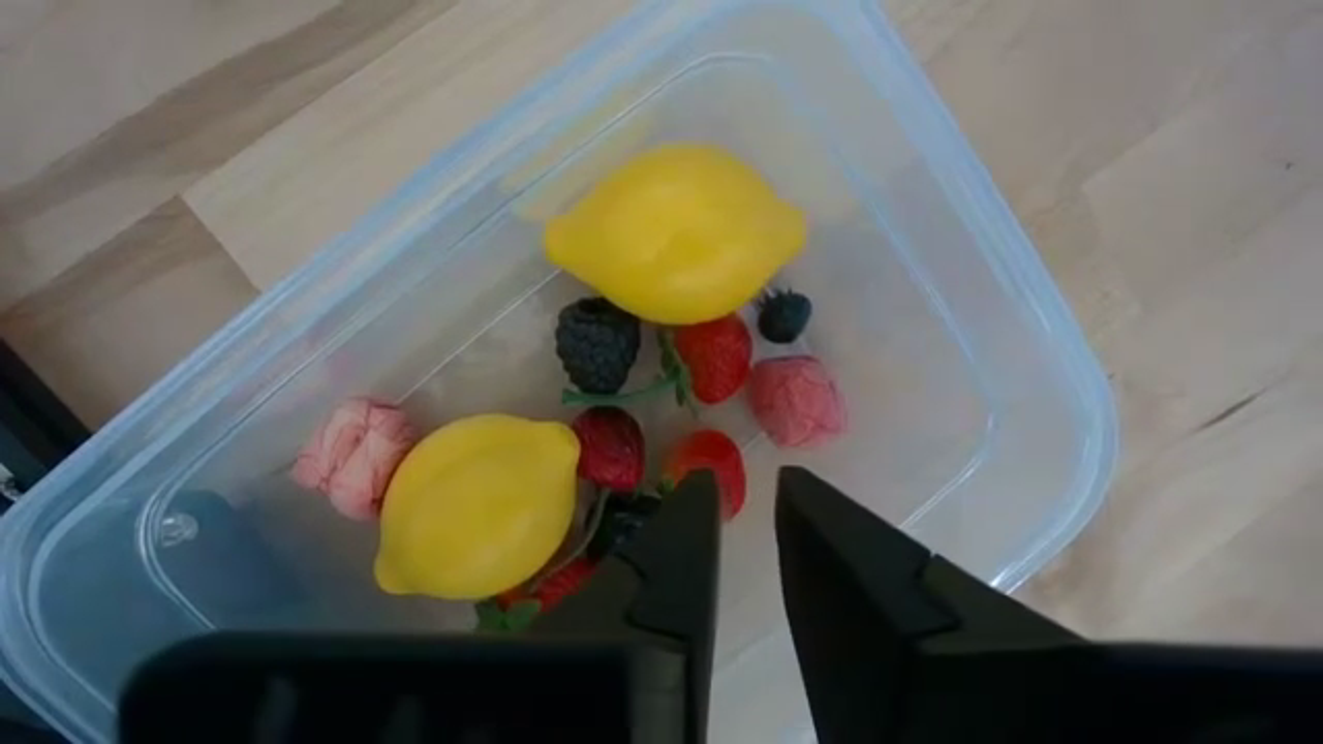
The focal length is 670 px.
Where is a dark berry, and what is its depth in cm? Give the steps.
Position in the image: (600, 333)
Endpoints: (557, 346), (637, 346)
Span in pixels = 637 - 557 = 80 px
Physical span: about 2.1 cm
Distance = focal length * physical span / span in pixels = 670 * 2.1 / 80 = 17.6 cm
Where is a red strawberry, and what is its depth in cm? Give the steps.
Position in the image: (705, 451)
Endpoints: (676, 447), (745, 489)
Span in pixels = sqrt((745 - 676)^2 + (489 - 447)^2) = 81 px
Physical span: about 2.3 cm
Distance = focal length * physical span / span in pixels = 670 * 2.3 / 81 = 19.0 cm
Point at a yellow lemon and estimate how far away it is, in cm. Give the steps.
Position in the image: (480, 492)
Endpoints: (386, 495), (571, 520)
Span in pixels = sqrt((571 - 386)^2 + (520 - 495)^2) = 187 px
Physical span: about 4.5 cm
Distance = focal length * physical span / span in pixels = 670 * 4.5 / 187 = 16.1 cm
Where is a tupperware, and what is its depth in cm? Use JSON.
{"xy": [765, 91], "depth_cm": 19.1}
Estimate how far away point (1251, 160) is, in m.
0.222
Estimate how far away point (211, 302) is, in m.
0.176
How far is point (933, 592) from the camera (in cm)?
6.5
